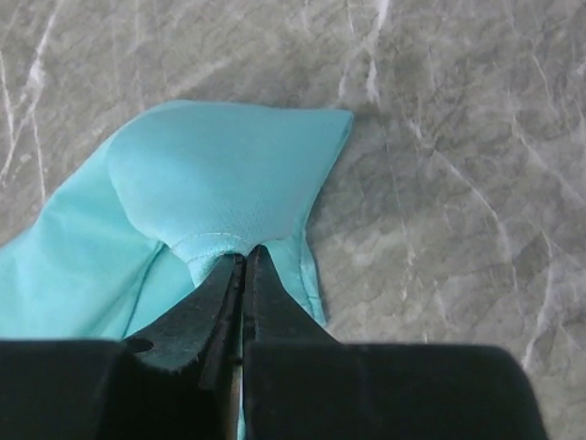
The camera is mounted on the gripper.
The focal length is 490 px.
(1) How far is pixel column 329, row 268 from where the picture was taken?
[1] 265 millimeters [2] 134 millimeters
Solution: 1
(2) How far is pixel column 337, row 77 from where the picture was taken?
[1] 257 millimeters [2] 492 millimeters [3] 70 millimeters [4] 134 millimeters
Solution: 1
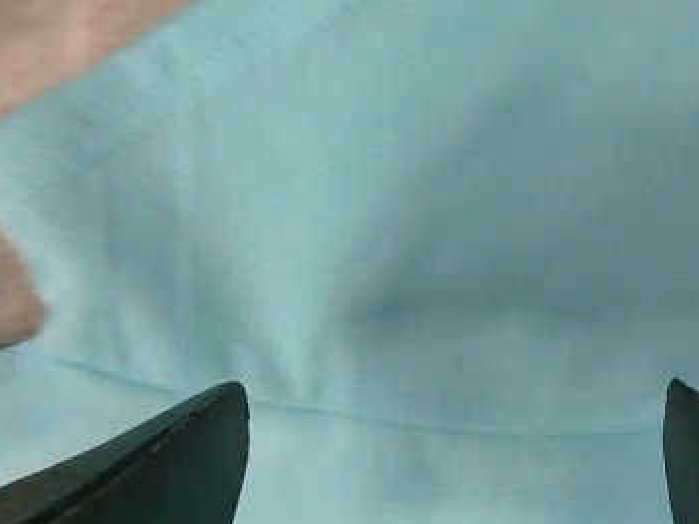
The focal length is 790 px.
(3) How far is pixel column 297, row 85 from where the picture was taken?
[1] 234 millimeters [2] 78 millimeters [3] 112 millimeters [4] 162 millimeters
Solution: 4
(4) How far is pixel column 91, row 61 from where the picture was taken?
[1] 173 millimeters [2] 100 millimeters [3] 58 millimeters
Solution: 1
